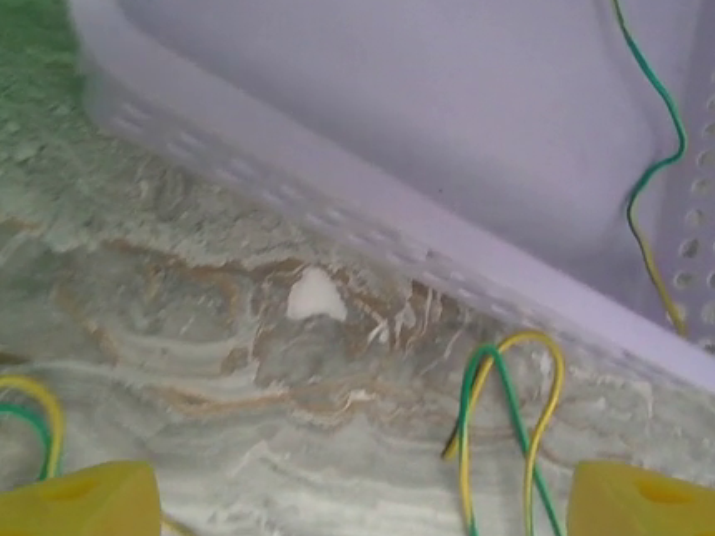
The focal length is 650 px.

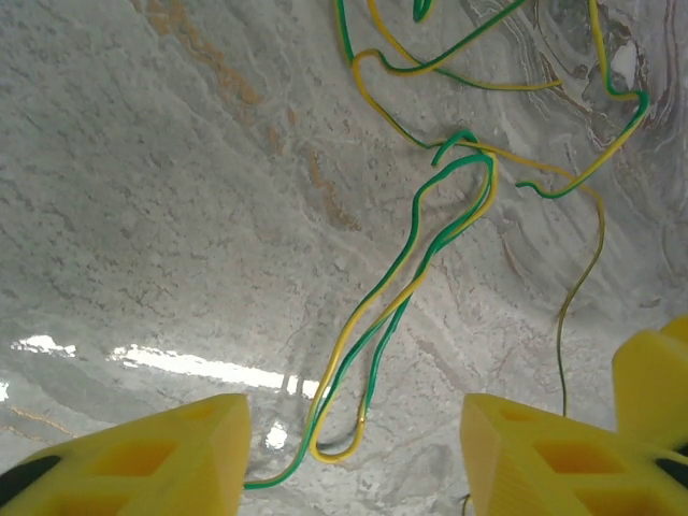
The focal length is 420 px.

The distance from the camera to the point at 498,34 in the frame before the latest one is 26.2 cm.
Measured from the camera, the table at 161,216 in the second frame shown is 12.1 cm away.
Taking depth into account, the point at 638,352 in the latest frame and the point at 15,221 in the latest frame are 17.5 cm apart.
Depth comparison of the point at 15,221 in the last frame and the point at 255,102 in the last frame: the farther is the point at 255,102 in the last frame.
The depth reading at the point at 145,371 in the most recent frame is 12.9 cm.
